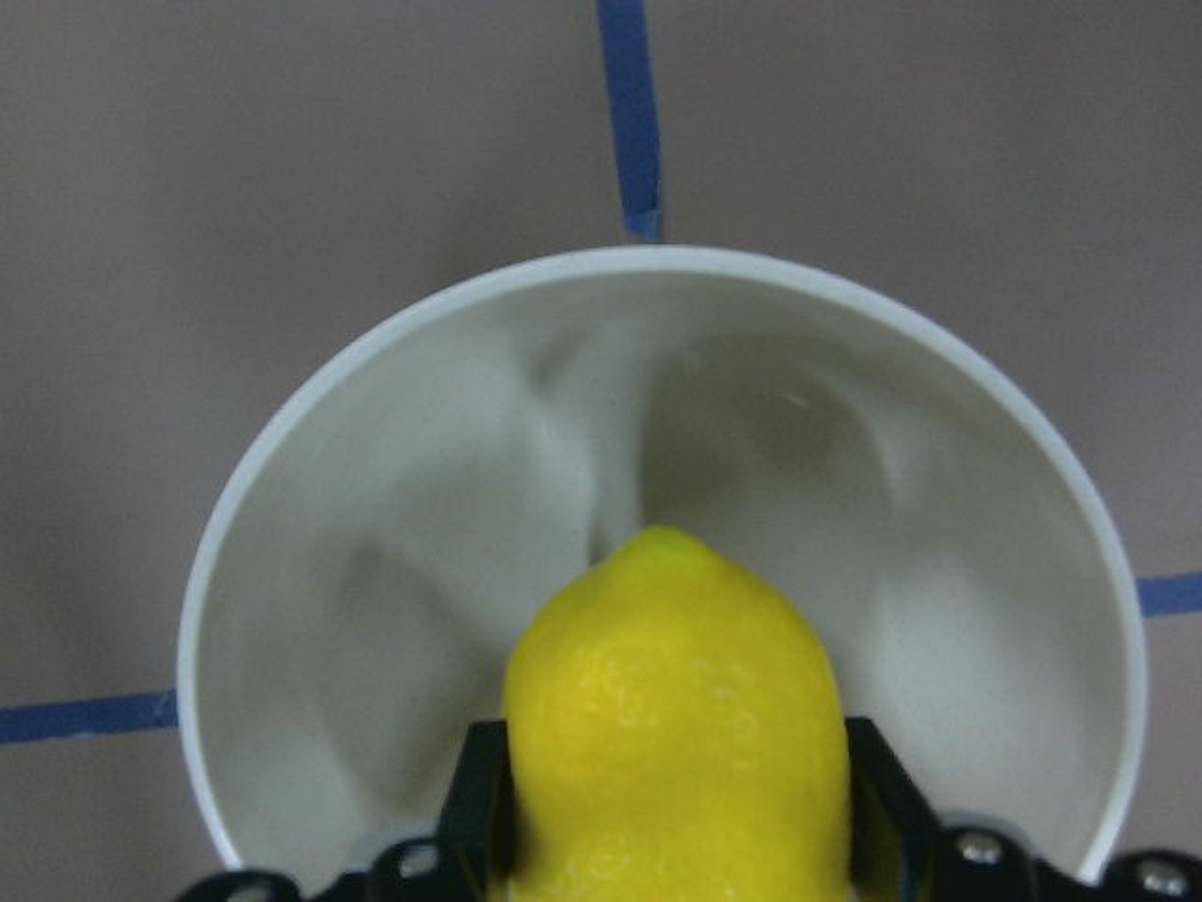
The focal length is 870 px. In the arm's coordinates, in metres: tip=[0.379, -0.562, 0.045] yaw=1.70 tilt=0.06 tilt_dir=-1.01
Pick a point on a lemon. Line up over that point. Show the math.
Lemon: at (667, 722)
Spot straight below the gripper: (669, 765)
Gap right in the image ≈ 0.000 m
Gap up in the image ≈ 0.021 m
Image right, in the arm's axes = (cos(yaw), sin(yaw)) = (cos(1.70), sin(1.70)) = (-0.129, 0.992)
Image up, in the arm's axes = (-sin(yaw), cos(yaw)) = (-0.992, -0.129)
Move = gap right · image right + gap up · image up = 0.000 · (-0.129, 0.992) + 0.021 · (-0.992, -0.129) = (-0.021, -0.003) m
Target = tip + move = (0.379, -0.562) + (-0.021, -0.003) = (0.358, -0.565) m
Distance to move = √((-0.021)² + (-0.003)²) = 0.021 m
Already lined up (within 0.02 m)? 0.021 ≥ 0.02, so no
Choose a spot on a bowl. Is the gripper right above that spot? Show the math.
Bowl: at (393, 545)
Spot straight below the gripper: (669, 765)
Gap right in the image ≈ -0.057 m
Gap up in the image ≈ 0.036 m
Image right, in the arm's axes = (cos(yaw), sin(yaw)) = (cos(1.70), sin(1.70)) = (-0.129, 0.992)
Image up, in the arm's axes = (-sin(yaw), cos(yaw)) = (-0.992, -0.129)
Move = gap right · image right + gap up · image up = -0.057 · (-0.129, 0.992) + 0.036 · (-0.992, -0.129) = (-0.028, -0.061) m
Target = tip + move = (0.379, -0.562) + (-0.028, -0.061) = (0.351, -0.623) m
Distance to move = √((-0.028)² + (-0.061)²) = 0.067 m
Lined up (within 0.02 m)? 0.067 ≥ 0.02, so no
